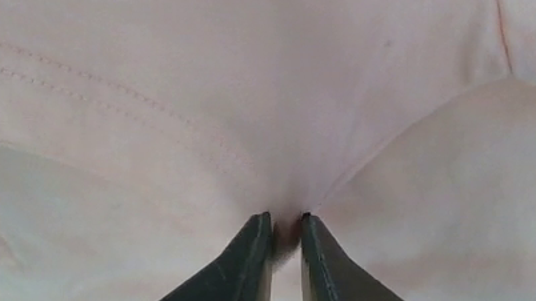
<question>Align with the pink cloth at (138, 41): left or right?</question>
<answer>left</answer>
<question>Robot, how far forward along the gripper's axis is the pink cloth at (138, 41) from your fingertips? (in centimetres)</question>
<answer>4.6</answer>
